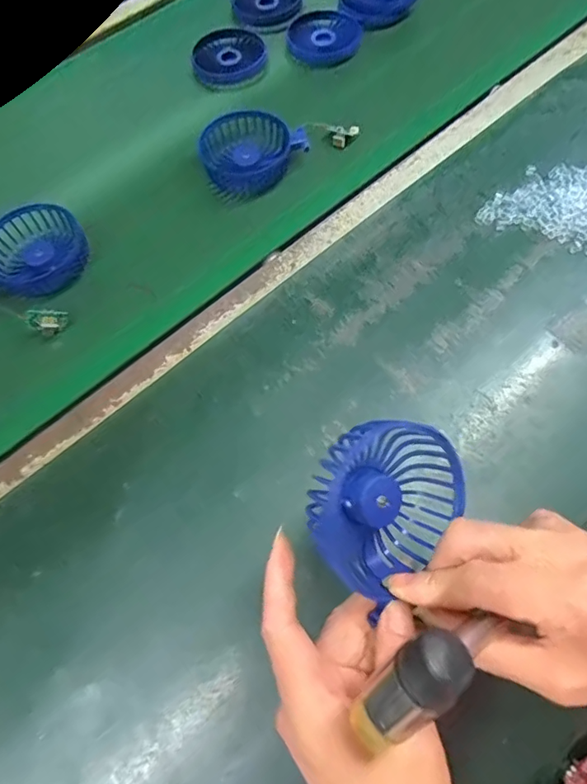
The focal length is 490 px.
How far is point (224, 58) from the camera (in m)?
0.571
